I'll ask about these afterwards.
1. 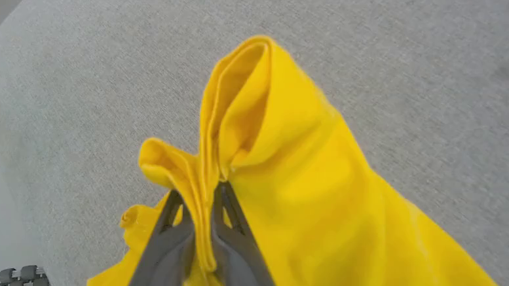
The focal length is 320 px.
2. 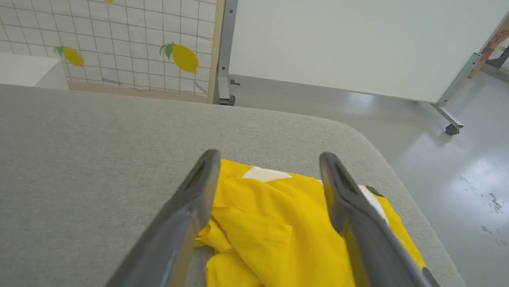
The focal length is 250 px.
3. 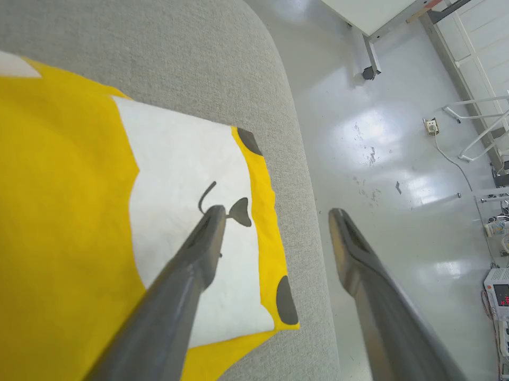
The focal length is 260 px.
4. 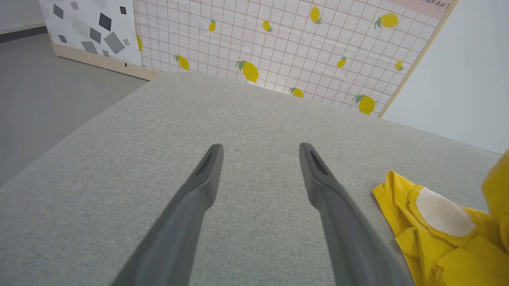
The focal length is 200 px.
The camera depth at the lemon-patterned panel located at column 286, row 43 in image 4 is 83.1 centimeters.
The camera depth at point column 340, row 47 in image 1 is 21.0 centimeters.
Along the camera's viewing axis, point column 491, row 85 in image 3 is 226.4 centimeters out.
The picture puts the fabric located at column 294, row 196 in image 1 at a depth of 13.7 centimeters.
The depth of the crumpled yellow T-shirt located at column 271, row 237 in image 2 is 19.9 centimeters.
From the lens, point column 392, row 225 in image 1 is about 16.4 centimeters away.
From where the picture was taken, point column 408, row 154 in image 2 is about 101.4 centimeters away.
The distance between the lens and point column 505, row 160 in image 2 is 111.0 centimeters.
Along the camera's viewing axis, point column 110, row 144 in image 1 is 22.8 centimeters out.
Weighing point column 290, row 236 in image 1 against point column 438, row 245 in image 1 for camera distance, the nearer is point column 290, row 236 in image 1.
